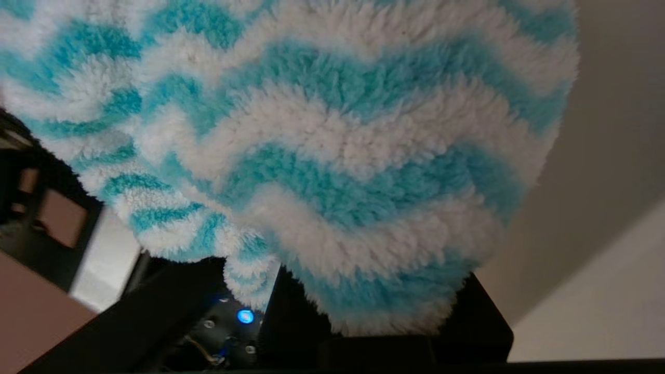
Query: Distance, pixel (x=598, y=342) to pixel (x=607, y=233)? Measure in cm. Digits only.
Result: 10.0
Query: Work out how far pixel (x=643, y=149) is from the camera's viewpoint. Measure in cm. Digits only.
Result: 17.6
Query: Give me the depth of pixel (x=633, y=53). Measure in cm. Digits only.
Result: 18.0
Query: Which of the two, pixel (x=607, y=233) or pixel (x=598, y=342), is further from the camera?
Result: pixel (x=598, y=342)
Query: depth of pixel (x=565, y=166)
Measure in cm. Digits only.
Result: 21.0
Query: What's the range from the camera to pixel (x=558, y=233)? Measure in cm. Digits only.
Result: 21.7
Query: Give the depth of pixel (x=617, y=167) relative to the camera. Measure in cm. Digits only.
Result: 18.6
